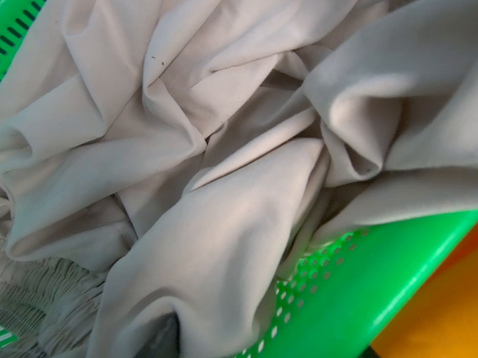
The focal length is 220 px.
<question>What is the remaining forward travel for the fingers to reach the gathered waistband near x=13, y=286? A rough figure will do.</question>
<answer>approx. 8 centimetres</answer>
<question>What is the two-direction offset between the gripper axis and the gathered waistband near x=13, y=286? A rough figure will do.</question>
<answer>20 centimetres left; 6 centimetres down</answer>
